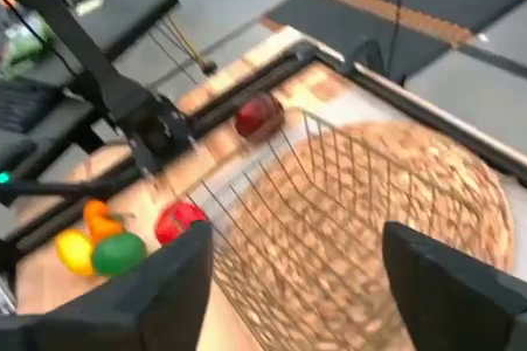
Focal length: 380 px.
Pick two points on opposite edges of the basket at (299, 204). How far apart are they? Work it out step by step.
Actual size ≈ 31.3 cm
Opposite edges: (244, 320), (434, 177)
Apparent size = √((434 − 244)² + (320 − 177)²) = 238 px
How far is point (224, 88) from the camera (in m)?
0.83
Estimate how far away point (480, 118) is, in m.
1.56
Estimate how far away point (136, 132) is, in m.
0.71
